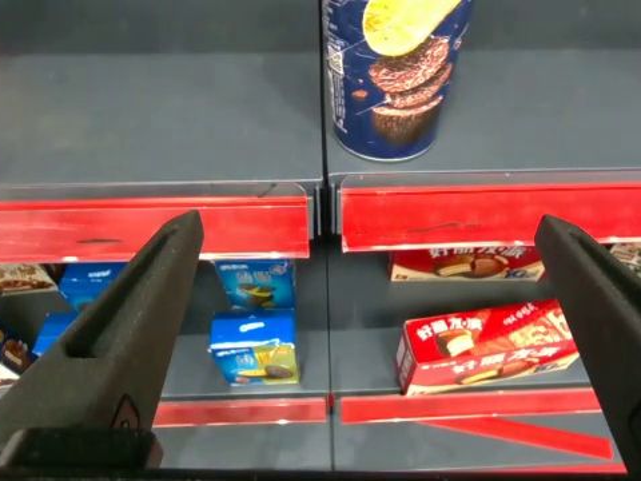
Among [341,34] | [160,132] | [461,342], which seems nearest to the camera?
[341,34]

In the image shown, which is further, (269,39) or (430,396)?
(430,396)

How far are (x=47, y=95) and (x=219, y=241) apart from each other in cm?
16.5

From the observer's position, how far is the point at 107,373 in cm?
7.5

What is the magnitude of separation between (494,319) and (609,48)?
0.30m

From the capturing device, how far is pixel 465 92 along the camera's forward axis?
297mm

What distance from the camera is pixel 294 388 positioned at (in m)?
0.56

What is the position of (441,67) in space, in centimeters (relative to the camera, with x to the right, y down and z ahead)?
(6.2, -8.9, 22.1)

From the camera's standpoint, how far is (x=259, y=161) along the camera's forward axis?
0.870ft

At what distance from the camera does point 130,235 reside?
268mm

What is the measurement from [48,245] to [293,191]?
5.99 inches

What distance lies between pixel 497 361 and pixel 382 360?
5.69 inches

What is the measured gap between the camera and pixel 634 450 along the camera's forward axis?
80 mm

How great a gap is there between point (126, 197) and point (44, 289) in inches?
17.63

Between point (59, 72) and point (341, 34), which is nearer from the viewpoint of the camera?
point (341, 34)

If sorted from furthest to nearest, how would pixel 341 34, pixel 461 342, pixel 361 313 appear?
1. pixel 361 313
2. pixel 461 342
3. pixel 341 34

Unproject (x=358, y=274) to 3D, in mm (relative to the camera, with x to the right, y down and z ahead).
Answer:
(57, 50, 643)

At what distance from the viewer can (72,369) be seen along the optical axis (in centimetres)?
7.5

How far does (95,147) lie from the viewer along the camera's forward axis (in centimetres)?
27.5

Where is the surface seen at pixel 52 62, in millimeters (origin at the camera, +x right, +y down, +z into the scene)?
(-197, -131, 329)

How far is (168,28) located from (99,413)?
35.0cm

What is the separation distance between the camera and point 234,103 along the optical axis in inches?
11.59

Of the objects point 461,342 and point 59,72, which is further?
point 461,342
